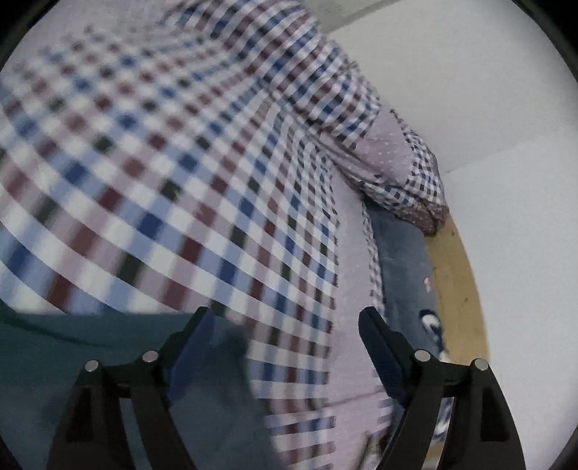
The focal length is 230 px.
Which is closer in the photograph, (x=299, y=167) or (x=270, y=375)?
(x=270, y=375)

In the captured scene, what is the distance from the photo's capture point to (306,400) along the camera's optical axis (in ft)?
0.909

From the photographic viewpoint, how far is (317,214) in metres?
0.493

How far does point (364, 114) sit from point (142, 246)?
2.161ft

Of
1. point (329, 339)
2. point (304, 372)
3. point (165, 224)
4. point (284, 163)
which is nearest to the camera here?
point (165, 224)

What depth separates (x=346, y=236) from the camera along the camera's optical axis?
0.597m

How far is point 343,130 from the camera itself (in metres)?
0.608

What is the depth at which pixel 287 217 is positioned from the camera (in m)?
0.398

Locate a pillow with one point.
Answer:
[395,161]

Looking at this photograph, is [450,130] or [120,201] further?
[450,130]

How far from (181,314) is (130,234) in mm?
91

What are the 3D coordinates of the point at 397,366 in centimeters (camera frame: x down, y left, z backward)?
(4.8, -4.1, -6.6)

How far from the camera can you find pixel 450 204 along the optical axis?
1084 millimetres

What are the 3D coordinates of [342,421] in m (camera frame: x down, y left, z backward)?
(0.360, -0.107, -0.319)

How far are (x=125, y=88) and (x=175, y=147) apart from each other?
13.3 cm

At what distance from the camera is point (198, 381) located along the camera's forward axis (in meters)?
0.165

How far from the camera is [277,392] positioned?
0.806 feet

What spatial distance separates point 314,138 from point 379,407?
2.601 ft
